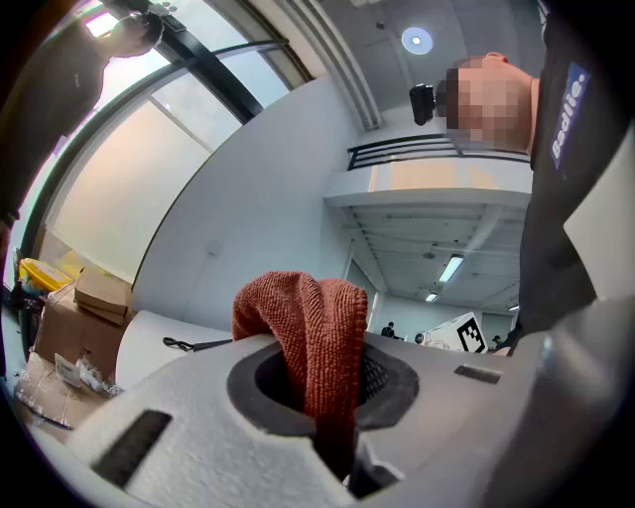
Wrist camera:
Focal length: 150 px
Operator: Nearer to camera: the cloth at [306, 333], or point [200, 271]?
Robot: The cloth at [306, 333].
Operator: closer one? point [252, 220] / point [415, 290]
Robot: Point [252, 220].
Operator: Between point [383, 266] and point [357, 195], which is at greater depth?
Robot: Point [383, 266].
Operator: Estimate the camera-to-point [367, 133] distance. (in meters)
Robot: Roughly 2.5 meters.
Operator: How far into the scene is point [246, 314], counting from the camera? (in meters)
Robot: Roughly 0.1 meters.
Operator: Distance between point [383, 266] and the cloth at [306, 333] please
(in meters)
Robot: Roughly 3.9 meters.
